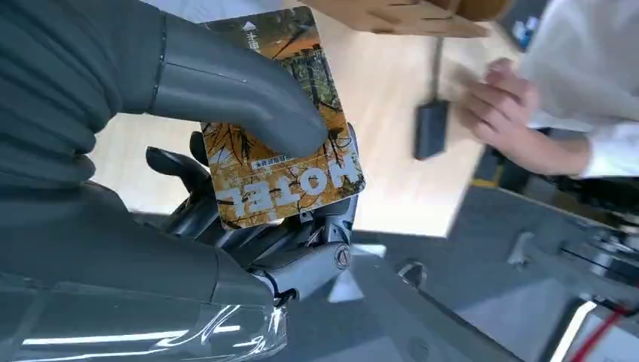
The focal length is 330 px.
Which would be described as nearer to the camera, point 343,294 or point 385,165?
point 385,165

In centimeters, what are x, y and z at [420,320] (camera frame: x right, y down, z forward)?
(39.7, 54.0, 128.5)

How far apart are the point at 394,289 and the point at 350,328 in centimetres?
54.4

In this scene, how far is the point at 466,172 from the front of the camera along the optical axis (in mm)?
527

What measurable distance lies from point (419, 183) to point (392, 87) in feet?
0.501

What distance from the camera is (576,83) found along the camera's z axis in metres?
0.699

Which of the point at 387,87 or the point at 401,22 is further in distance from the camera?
the point at 387,87

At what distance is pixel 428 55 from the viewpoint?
15.25 inches

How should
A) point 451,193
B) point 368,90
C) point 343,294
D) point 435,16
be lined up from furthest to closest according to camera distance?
point 343,294
point 451,193
point 368,90
point 435,16

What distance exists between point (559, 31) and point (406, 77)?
56.7 centimetres

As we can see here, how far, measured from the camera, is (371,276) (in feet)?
5.251

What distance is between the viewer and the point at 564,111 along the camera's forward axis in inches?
29.09

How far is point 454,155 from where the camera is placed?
490 mm

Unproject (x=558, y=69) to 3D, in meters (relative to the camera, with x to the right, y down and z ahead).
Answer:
(0.531, -0.255, 0.717)

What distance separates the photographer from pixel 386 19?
24.1 cm

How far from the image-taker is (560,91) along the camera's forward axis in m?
0.730

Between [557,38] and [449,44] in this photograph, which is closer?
[449,44]

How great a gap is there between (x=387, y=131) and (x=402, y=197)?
0.106 meters

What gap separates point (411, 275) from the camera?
2167mm

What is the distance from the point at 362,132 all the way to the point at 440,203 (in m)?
0.222

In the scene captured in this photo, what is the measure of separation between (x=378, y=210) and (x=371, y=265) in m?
1.374

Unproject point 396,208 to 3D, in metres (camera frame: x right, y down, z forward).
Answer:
(0.105, 0.034, 0.445)

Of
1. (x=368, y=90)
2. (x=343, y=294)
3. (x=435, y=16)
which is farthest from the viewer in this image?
(x=343, y=294)
